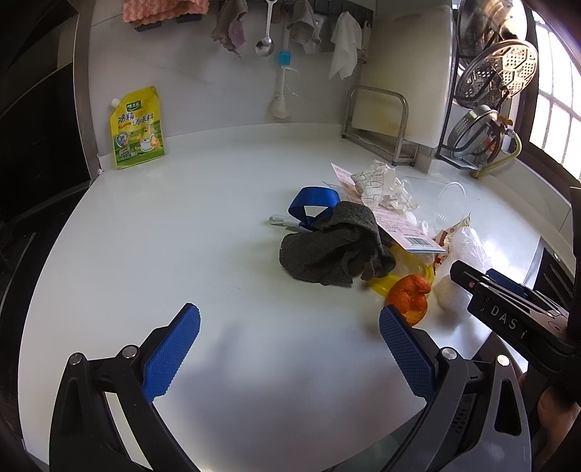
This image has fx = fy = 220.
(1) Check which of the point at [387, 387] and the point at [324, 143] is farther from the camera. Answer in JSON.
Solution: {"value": "point at [324, 143]"}
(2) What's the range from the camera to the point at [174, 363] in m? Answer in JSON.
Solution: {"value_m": 0.076}
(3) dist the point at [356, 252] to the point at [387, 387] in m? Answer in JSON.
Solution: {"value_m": 0.102}
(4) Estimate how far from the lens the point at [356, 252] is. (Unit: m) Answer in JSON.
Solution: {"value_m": 0.161}
